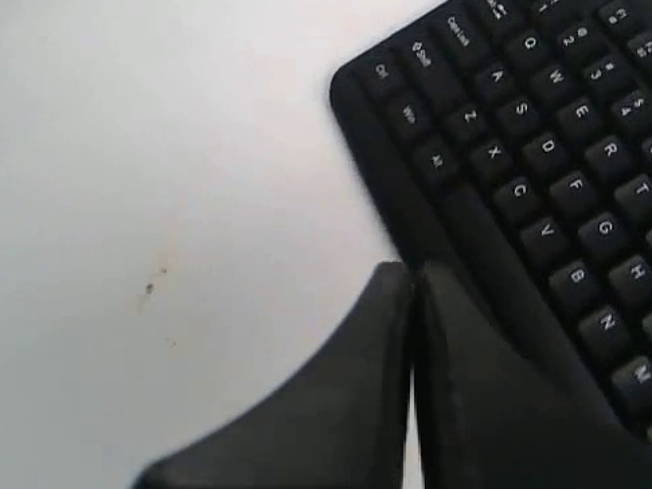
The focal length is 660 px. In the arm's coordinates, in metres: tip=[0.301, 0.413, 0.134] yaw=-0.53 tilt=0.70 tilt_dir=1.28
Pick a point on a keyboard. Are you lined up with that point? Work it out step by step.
Keyboard: pixel (554, 145)
Where the gripper would land, going straight down: (468, 364)
Error right in the image ≈ 0.035 m
Error up in the image ≈ 0.082 m
Image right, in the arm's axes = (cos(yaw), sin(yaw)) = (cos(-0.53), sin(-0.53)) = (0.863, -0.506)
Image up, in the arm's axes = (-sin(yaw), cos(yaw)) = (0.506, 0.863)
Move = error right * image right + error up * image up = 0.035 * (0.863, -0.506) + 0.082 * (0.506, 0.863) = (0.072, 0.053) m
Goal = tip + move = (0.301, 0.413) + (0.072, 0.053) = (0.373, 0.466) m
Length of the move = sqrt(0.072^2 + 0.053^2) = 0.089 m
Lined up (within 0.02 m)? 0.089 >= 0.02, so no
